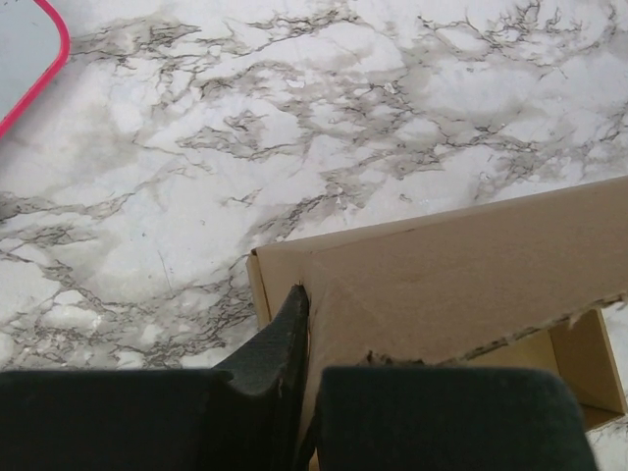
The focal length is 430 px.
Tell me the distance from the viewpoint to point x=412, y=194.
a. 37.7 cm b. 17.3 cm c. 3.6 cm d. 7.9 cm

a

Which would the camera see as farther away: point x=311, y=340 or point x=530, y=81?
a. point x=311, y=340 b. point x=530, y=81

b

Between point x=554, y=361 and point x=311, y=340, what's the distance?
a. 146.1 cm b. 70.9 cm c. 34.4 cm

c

Between point x=554, y=361 and point x=40, y=339, which is further from where the shot was taken?
a. point x=40, y=339 b. point x=554, y=361

b

How far do you reckon point x=437, y=389 is from point x=40, y=339?
a. 18.9 cm b. 34.1 cm c. 61.7 cm d. 10.4 cm

b

Which is nearer to the camera, would you say: point x=437, y=389 or point x=373, y=183?
a. point x=373, y=183 b. point x=437, y=389

b

